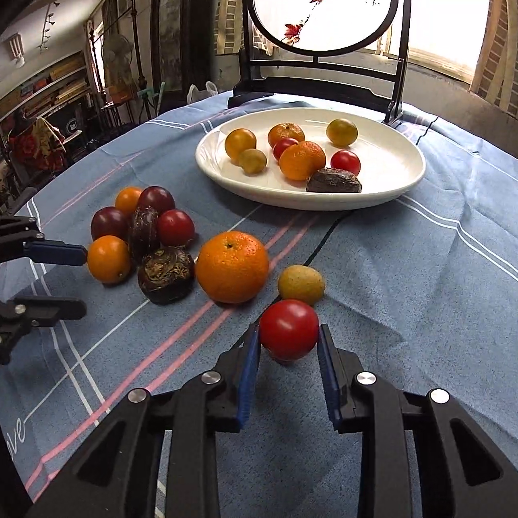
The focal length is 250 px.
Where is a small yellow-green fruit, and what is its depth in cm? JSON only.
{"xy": [301, 285], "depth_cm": 14.1}
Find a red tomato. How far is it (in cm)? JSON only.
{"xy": [289, 329], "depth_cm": 10.9}
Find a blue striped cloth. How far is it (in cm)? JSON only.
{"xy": [469, 317], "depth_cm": 14.3}
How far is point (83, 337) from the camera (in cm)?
12.7
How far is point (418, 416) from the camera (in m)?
0.061
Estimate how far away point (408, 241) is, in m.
0.188
